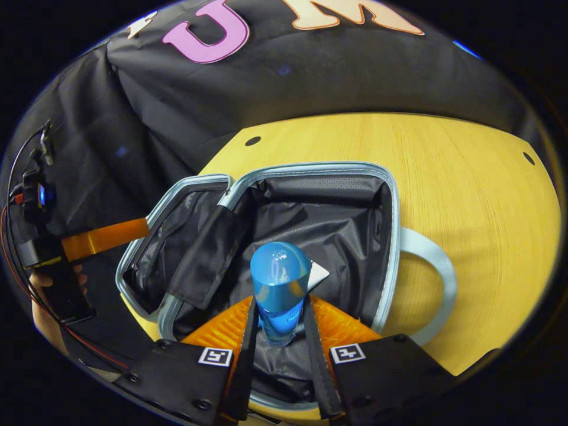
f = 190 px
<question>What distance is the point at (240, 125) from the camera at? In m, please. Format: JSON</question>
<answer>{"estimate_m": 0.626}</answer>
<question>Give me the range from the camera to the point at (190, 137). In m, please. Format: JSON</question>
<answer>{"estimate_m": 0.717}</answer>
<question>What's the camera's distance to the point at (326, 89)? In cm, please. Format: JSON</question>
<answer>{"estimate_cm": 42.9}</answer>
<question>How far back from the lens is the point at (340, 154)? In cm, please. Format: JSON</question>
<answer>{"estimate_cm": 39.6}</answer>
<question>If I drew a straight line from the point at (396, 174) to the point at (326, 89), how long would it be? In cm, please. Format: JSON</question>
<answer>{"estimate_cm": 35.6}</answer>
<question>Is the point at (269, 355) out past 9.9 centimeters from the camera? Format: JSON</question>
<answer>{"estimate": true}</answer>
